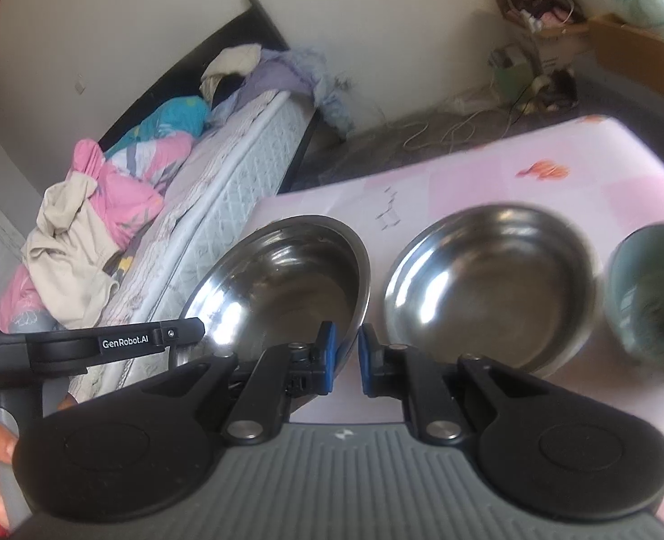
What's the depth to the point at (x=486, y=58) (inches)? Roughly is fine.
Maybe 49 inches.
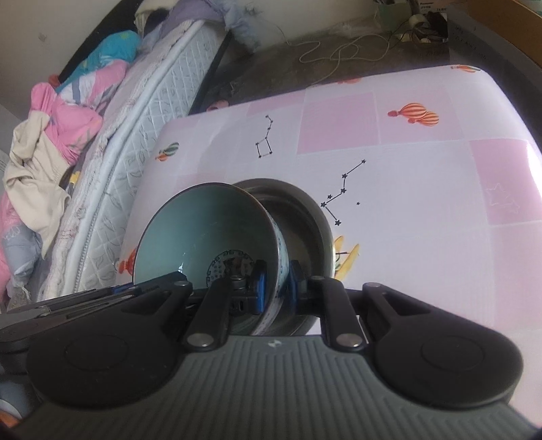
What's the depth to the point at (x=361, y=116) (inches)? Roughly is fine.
Maybe 11 inches.
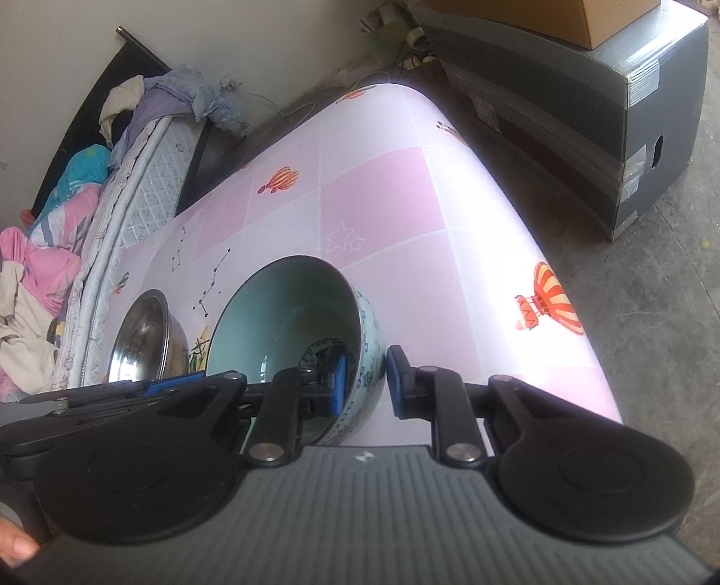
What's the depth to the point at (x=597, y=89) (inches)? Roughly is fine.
Maybe 13 inches.
